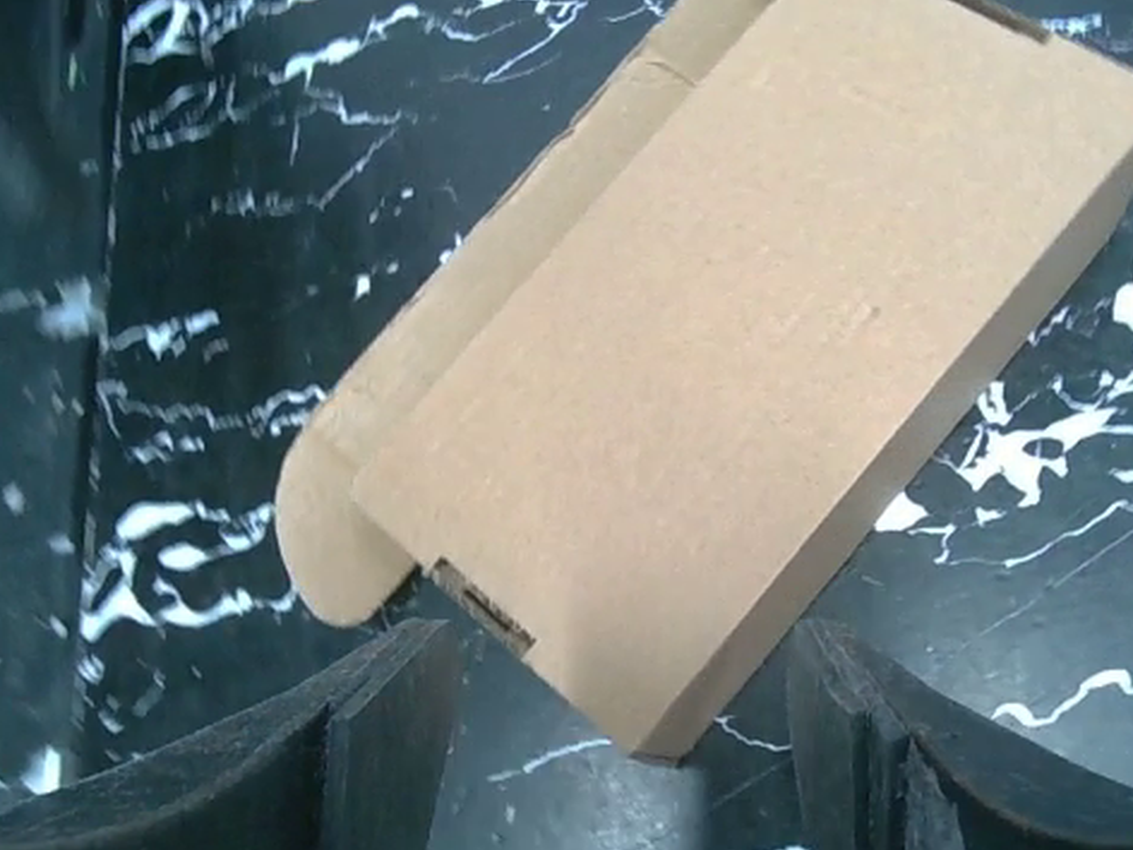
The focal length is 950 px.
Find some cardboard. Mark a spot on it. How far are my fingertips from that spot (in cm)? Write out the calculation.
Where the fingertips would meet: at (615, 639), depth ≈ 14.9 cm
Cardboard: at (721, 349), depth ≈ 20.5 cm
Forward = object depth - fingertip depth = 20.5 - 14.9 = 5.6 cm
Right of the fingertips ≈ 2.0 cm
Down from the fingertips ≈ -5.6 cm
Total distance = √(forward² + right² + down²) = √(5.6² + 2.0² + (-5.6)²) = 8.2 cm
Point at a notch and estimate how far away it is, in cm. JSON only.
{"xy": [469, 596], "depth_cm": 20.3}
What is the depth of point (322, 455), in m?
0.248
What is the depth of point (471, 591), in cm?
20.3
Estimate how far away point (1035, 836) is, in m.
0.063
